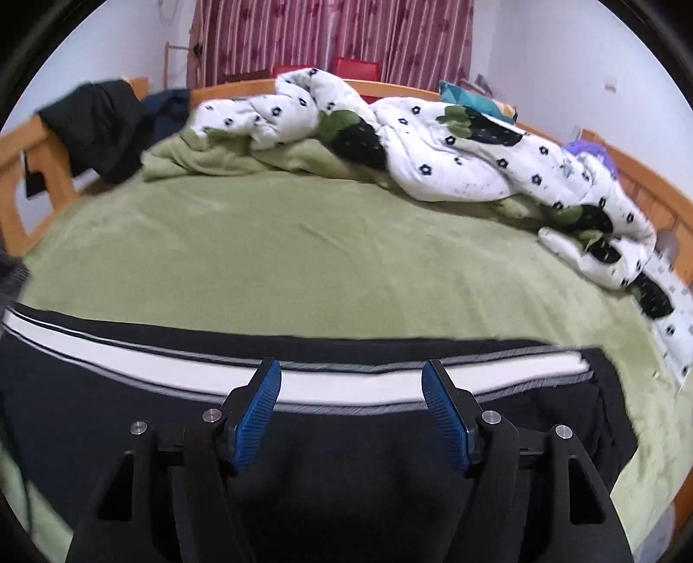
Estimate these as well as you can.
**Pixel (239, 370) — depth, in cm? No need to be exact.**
21

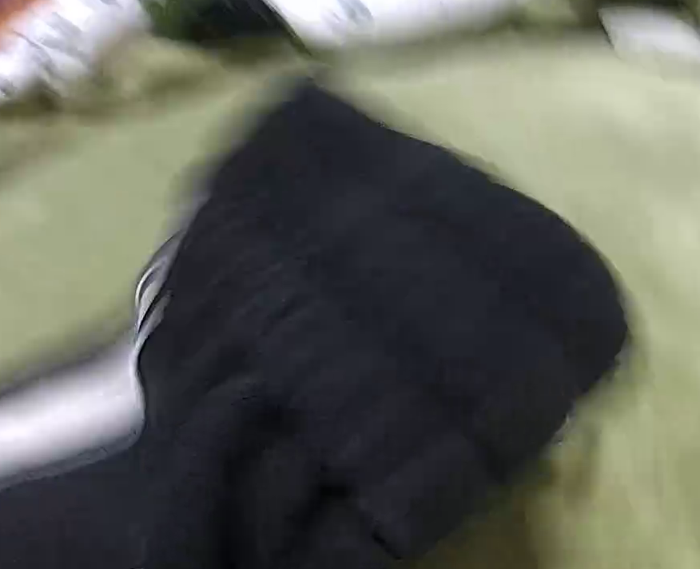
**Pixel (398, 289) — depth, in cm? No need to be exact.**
11

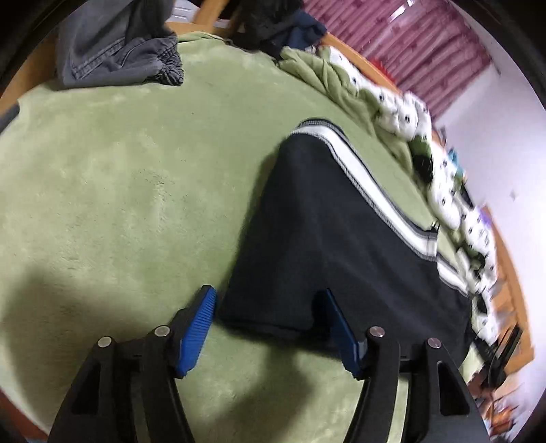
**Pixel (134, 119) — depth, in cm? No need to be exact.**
11

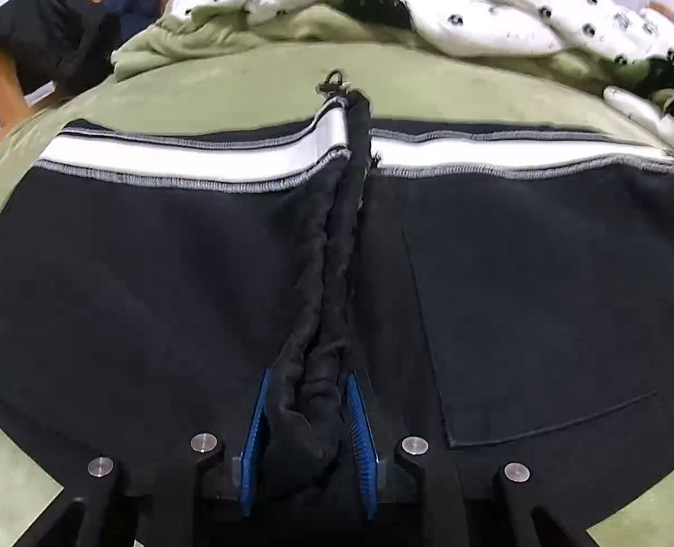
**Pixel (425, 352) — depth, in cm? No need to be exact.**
12

